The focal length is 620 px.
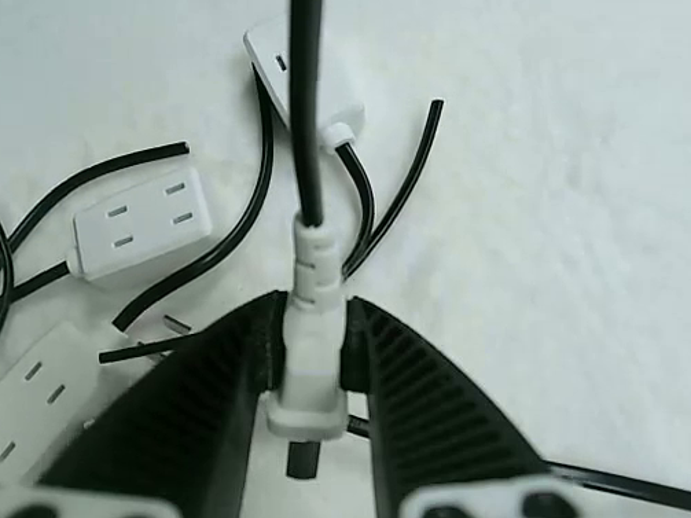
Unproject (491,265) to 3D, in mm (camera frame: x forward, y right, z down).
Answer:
(204, 47, 2)

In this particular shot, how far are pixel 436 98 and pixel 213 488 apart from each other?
0.175m

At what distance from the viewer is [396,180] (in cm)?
21.9

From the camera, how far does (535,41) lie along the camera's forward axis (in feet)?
0.745

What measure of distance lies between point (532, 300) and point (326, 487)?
0.085 meters

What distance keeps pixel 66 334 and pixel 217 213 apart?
2.56 inches

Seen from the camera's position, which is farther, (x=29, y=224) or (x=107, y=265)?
(x=29, y=224)

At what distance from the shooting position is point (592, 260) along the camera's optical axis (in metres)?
0.199

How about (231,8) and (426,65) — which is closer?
(426,65)

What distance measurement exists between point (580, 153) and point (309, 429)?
13.8cm

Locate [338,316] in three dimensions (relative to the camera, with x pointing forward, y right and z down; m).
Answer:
(0.129, -0.001, 0.012)

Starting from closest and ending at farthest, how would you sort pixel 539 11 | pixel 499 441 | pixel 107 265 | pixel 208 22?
pixel 499 441 → pixel 107 265 → pixel 539 11 → pixel 208 22

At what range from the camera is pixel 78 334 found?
0.202 metres

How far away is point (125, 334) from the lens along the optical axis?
0.211 meters

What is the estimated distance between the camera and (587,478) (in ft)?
0.576

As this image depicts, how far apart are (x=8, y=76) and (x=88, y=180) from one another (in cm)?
7.2

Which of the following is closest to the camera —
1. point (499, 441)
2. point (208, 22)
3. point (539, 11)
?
point (499, 441)

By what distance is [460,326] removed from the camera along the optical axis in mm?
199

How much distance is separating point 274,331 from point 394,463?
0.044 metres

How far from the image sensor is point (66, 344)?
7.86 inches

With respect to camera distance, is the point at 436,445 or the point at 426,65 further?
the point at 426,65

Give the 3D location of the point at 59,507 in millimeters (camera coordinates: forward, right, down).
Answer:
(75, -34, 30)

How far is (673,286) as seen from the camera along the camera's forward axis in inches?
7.59
